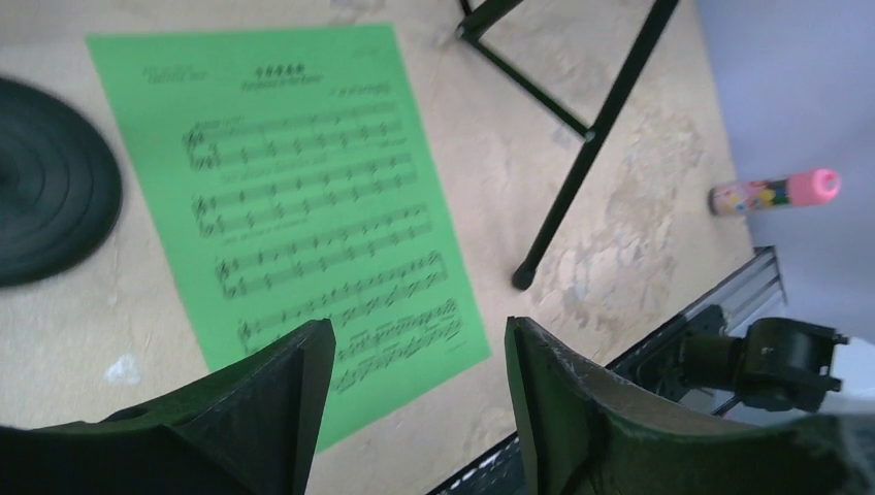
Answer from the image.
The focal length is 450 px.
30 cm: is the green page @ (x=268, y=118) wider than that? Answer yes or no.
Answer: No
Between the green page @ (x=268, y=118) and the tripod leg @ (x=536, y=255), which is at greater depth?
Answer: The tripod leg
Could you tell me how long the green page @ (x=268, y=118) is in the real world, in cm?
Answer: Around 29.4 cm
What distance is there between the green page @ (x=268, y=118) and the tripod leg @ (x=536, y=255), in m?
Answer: Around 0.235 m
